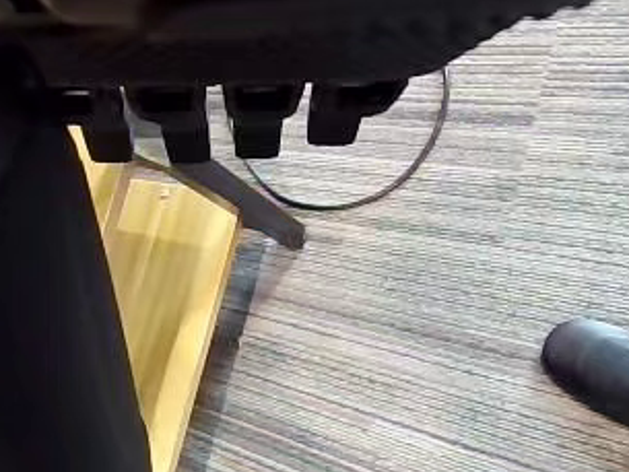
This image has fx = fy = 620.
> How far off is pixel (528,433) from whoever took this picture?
Approximately 0.569 metres.
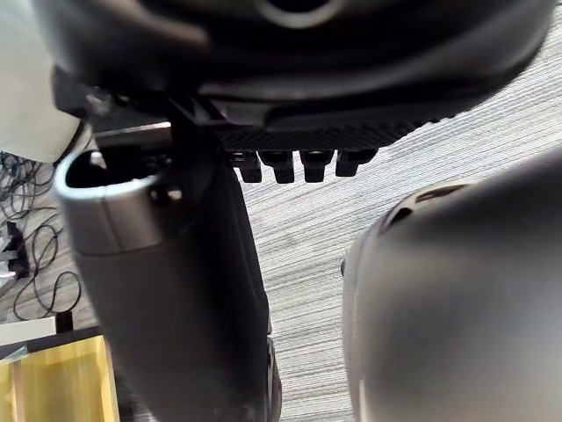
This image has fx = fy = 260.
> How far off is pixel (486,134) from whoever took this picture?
Approximately 0.515 metres.
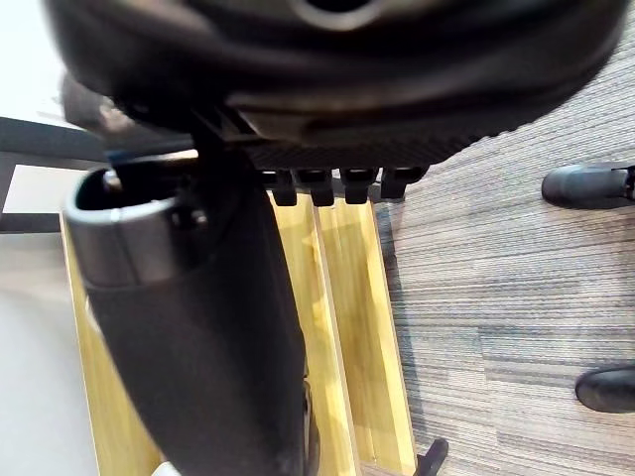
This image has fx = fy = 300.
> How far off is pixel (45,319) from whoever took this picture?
Approximately 0.377 metres.
